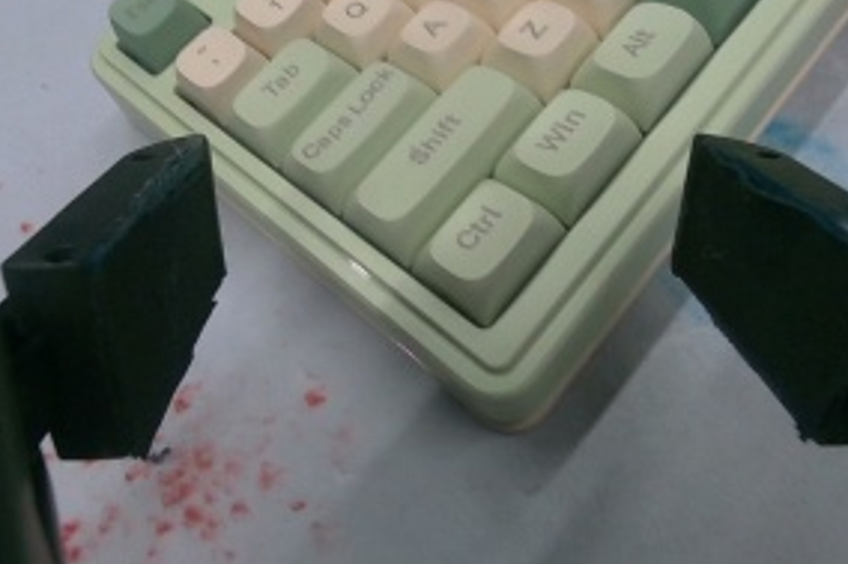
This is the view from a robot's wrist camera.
To grasp the Ctrl at 485,231, the gripper must open about 0.8 in.
